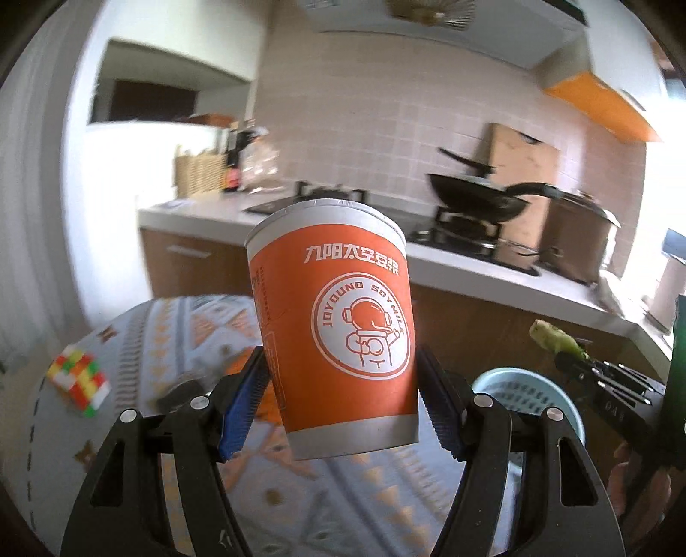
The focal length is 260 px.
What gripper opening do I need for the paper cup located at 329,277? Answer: 5.9 centimetres
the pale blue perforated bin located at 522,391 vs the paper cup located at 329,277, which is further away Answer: the pale blue perforated bin
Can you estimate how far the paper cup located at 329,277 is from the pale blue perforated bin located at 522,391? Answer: 57.7 centimetres
